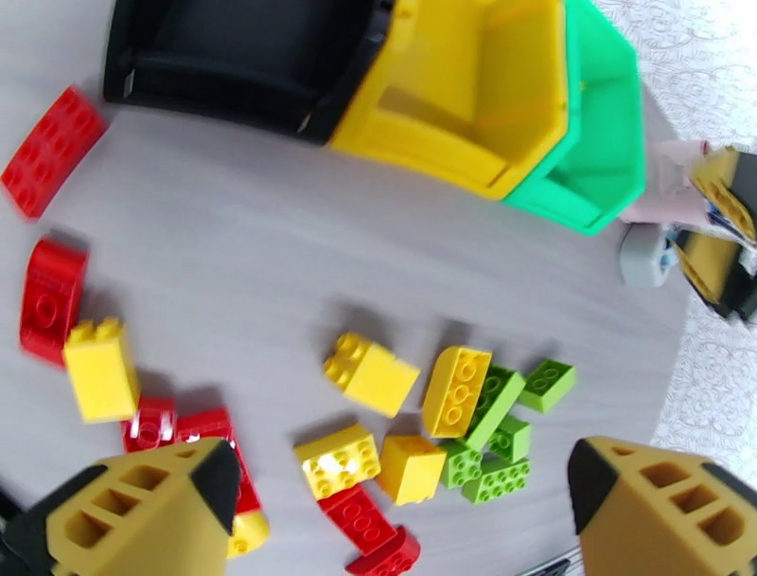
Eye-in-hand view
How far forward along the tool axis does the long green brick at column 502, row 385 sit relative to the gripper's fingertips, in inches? 6.3 in
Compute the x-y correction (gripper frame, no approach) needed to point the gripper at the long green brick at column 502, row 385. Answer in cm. right 8.4 cm / down 11.8 cm
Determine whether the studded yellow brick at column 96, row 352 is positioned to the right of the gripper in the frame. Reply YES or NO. NO
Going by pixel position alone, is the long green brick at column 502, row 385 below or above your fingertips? above
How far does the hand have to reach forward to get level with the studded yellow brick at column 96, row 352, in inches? 2.0 in
